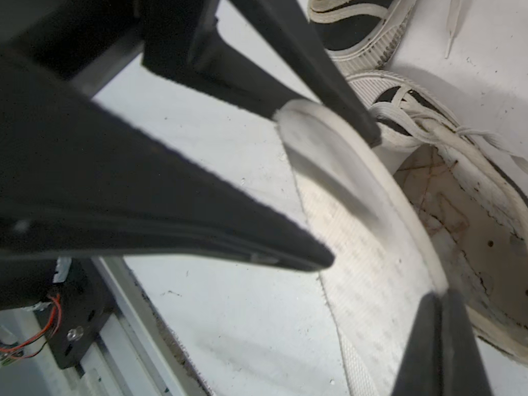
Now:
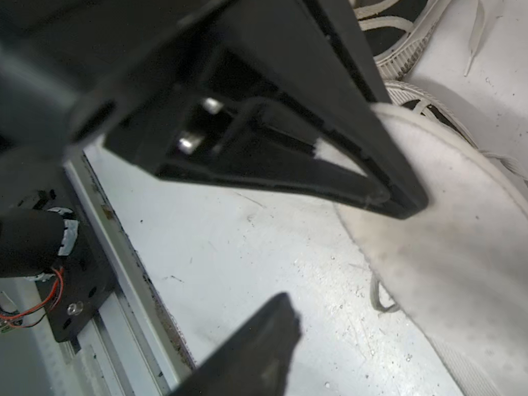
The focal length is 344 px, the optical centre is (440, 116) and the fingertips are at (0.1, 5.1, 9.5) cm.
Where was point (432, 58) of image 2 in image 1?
[412, 44]
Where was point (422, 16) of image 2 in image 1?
[396, 1]
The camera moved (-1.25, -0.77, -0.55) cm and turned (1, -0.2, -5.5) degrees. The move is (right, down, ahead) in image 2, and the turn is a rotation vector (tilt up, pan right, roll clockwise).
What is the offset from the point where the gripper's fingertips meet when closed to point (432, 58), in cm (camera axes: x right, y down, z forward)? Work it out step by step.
Match in image 1: (412, 44)
Lens distortion: small, but non-square pixels can throw off triangulation
Depth by eye ~ 33.0 cm
Right of the camera ~ -0.7 cm
Down from the camera ~ -5.2 cm
Offset = (right, down, depth) - fingertips = (-0.7, -5.2, 33.0) - (0.1, 5.1, 9.5) = (-0.8, -10.3, 23.5) cm
Would closing now pinch that exact spot? no
